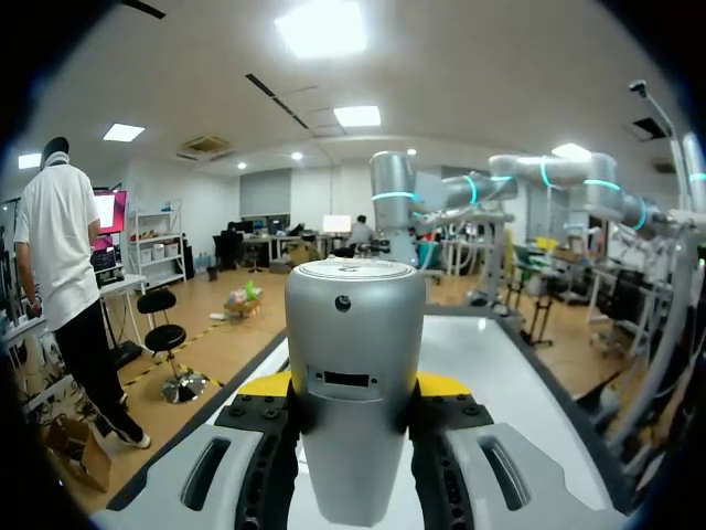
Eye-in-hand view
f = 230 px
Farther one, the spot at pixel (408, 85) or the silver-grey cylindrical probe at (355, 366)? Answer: the spot at pixel (408, 85)
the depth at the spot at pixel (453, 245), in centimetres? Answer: 486.7 cm
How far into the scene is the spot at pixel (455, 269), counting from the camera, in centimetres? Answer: 489.9 cm
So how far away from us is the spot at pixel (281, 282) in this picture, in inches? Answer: 160.7 in
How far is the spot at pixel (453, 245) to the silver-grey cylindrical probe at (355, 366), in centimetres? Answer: 528.2 cm
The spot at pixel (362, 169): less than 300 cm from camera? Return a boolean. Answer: false
